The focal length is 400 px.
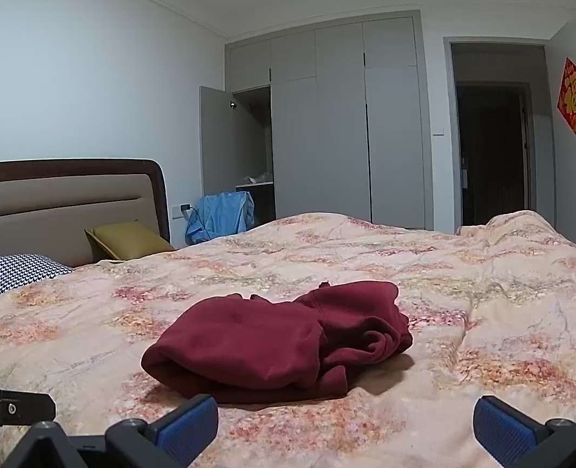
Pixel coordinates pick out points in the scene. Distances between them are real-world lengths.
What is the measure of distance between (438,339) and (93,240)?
196.1cm

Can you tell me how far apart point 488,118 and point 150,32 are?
3.64 metres

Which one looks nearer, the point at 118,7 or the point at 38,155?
the point at 38,155

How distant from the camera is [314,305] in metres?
0.52

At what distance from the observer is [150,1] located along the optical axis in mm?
2628

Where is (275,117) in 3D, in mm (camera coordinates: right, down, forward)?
(-126, -1028, 3415)

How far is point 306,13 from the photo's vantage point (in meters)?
3.21

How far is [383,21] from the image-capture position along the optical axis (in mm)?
2969

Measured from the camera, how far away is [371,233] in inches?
70.32

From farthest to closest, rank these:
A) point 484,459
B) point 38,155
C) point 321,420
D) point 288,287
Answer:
1. point 38,155
2. point 288,287
3. point 321,420
4. point 484,459

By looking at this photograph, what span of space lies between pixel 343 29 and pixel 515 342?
331.5 cm

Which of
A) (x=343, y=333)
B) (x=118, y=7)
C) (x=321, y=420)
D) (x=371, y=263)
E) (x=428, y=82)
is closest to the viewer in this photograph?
(x=321, y=420)

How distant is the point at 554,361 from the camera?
33.4cm

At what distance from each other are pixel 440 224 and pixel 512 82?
2.08 meters

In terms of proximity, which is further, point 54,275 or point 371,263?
point 54,275

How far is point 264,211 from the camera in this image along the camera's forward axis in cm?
360.7

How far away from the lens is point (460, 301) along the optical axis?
587 millimetres

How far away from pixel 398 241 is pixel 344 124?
1.94 metres

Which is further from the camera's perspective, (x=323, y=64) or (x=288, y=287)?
(x=323, y=64)

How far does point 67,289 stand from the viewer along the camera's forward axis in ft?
3.05

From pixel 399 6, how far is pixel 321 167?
1570 mm

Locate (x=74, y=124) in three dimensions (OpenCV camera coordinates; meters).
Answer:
(-1.320, -0.715, 2.149)

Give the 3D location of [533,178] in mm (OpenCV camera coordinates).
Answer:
(2608, -699, 3722)
